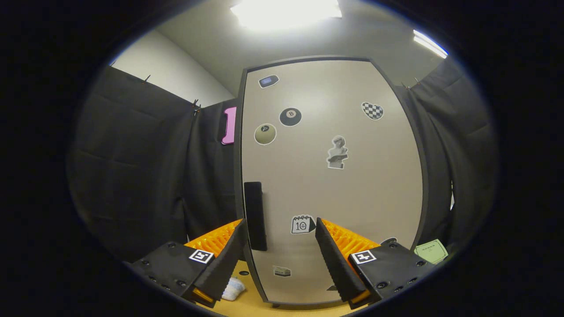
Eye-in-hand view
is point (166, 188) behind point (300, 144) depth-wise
Yes
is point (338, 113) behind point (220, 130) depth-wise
No
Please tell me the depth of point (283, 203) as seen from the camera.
Roughly 0.245m
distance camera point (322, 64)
Roughly 0.276m
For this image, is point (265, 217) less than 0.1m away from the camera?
No
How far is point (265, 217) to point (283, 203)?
Roughly 0.049m
